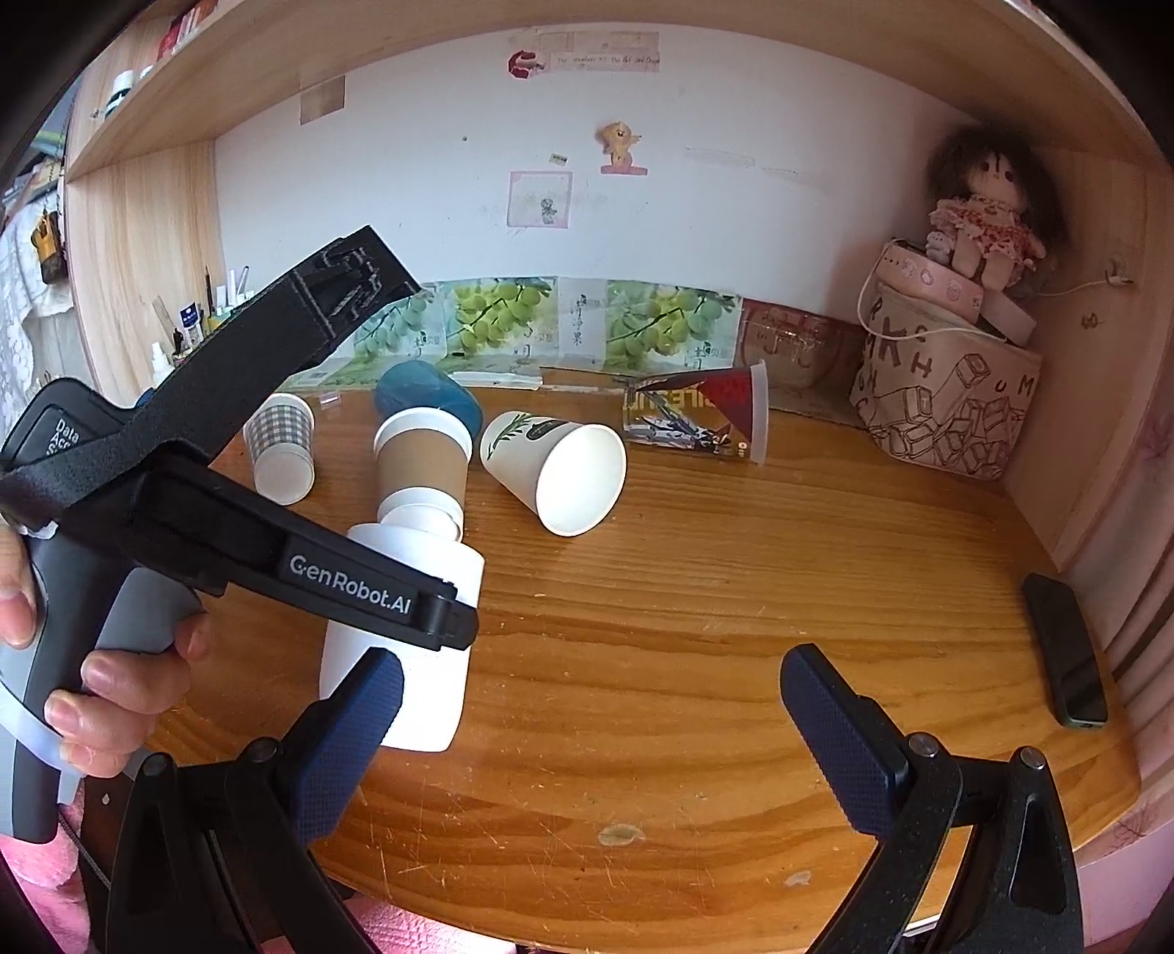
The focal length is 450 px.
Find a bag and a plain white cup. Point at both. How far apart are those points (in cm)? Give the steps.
Bag: at (943, 402), depth ≈ 34.1 cm
Plain white cup: at (564, 468), depth ≈ 26.3 cm
Difference across the image ≈ 37.6 cm
Depth difference = 34.1 - 26.3 = 7.8 cm
Distance = √(difference across the image² + depth difference²) = √(37.6² + 7.8²) = 38.4 cm
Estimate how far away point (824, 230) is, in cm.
38.1
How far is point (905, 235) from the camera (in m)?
0.354
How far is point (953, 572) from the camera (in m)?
0.274
